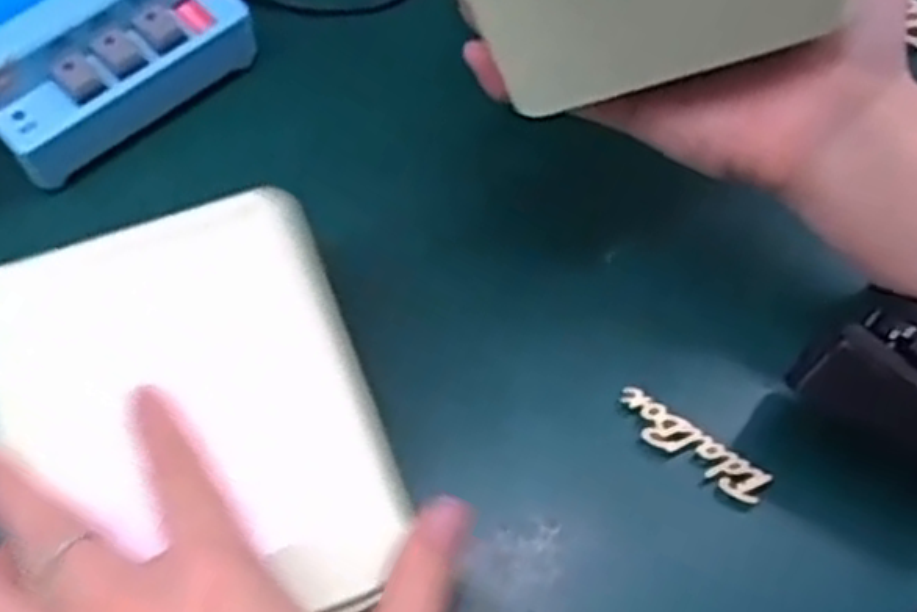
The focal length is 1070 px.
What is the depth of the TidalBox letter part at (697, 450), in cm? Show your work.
Opposite edges: (618, 399), (763, 496)
Actual size ≈ 5.9 cm
Size in the image = √((763 - 618)² + (496 - 399)²) = 174 px
Depth = focal length · actual size / size in the image = 1070 · 5.9 / 174 = 36.3 cm
